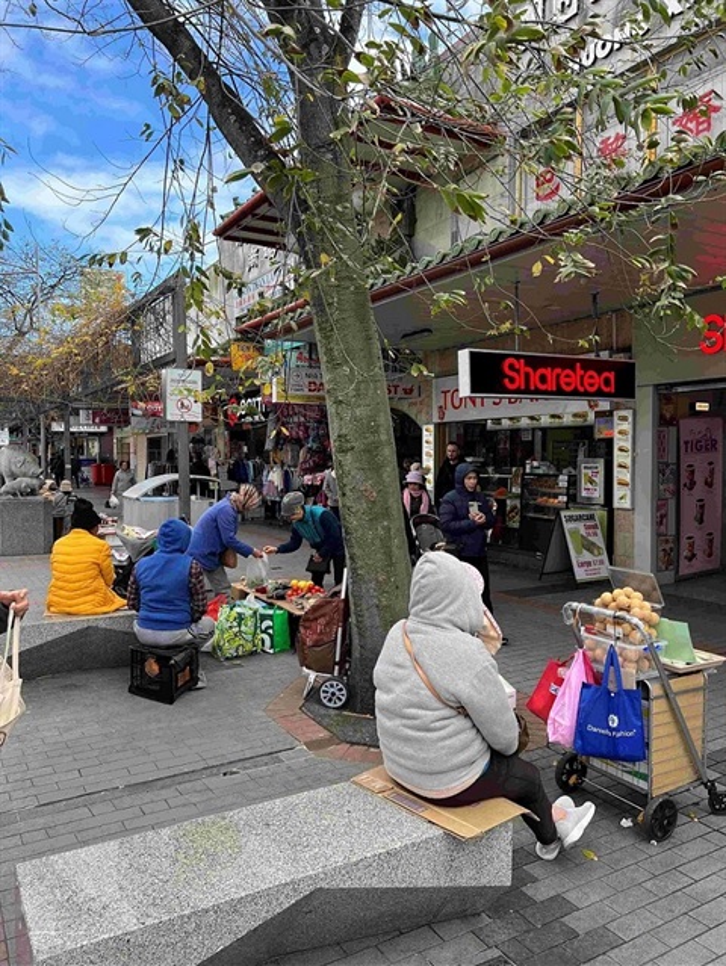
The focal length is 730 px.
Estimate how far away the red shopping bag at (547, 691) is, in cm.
402.7
